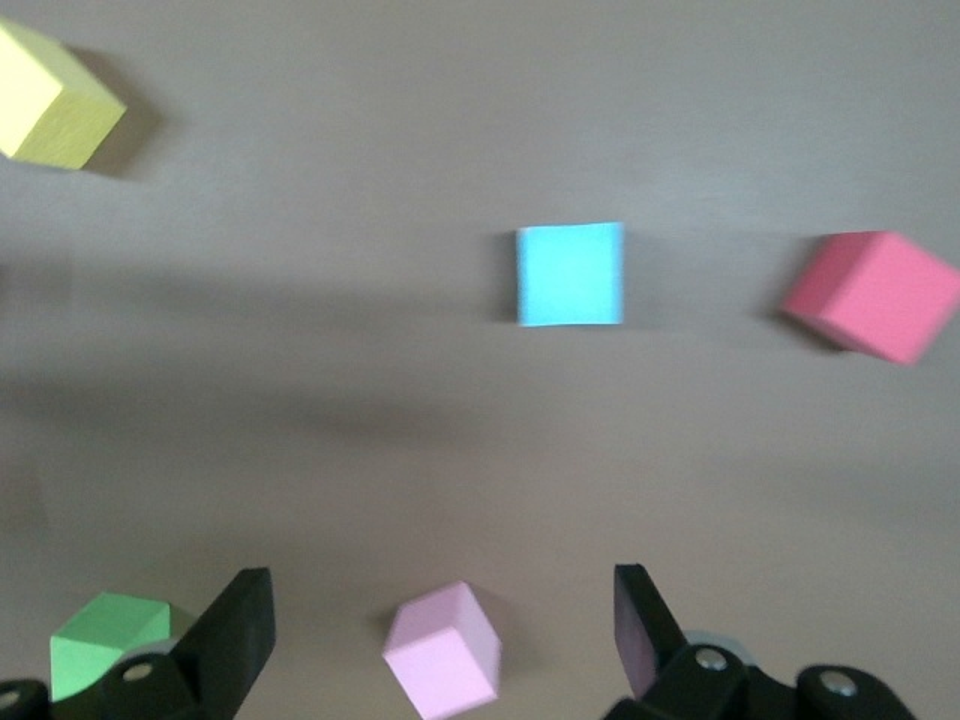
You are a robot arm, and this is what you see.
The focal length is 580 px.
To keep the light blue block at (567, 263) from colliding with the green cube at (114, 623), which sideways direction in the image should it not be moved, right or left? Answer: Left
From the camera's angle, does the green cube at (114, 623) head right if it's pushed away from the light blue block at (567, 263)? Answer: No
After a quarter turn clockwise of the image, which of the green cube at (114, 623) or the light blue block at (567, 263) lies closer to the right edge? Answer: The light blue block
